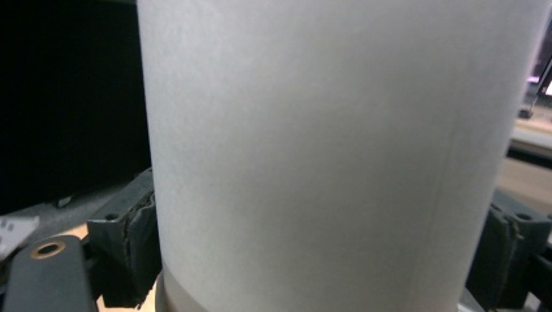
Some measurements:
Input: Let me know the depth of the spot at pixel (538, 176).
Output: roughly 995 mm
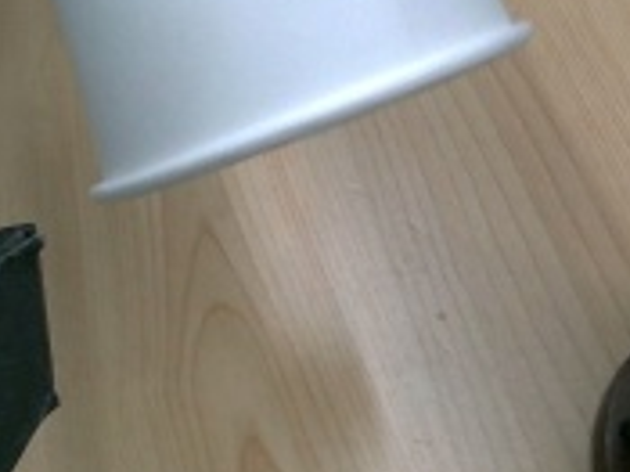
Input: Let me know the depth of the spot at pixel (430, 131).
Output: roughly 277 mm
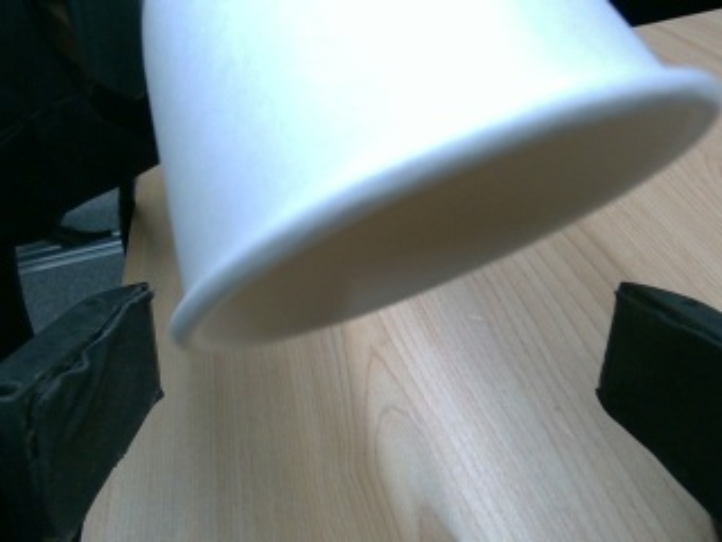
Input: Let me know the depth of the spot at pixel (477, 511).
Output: roughly 175 mm
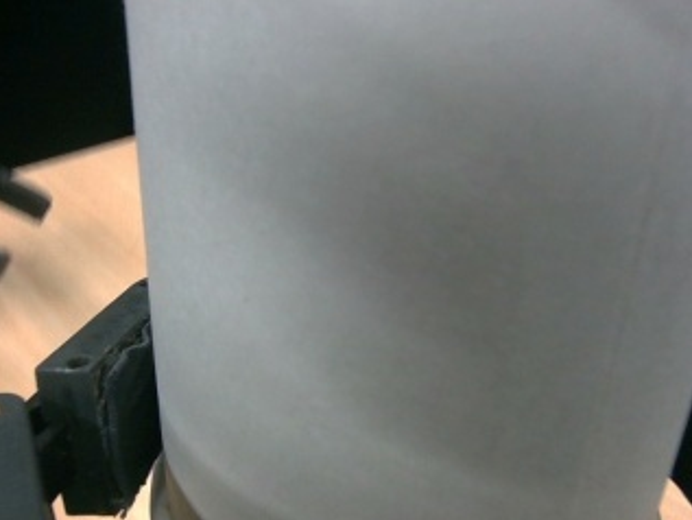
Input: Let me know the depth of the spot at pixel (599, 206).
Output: roughly 44 mm
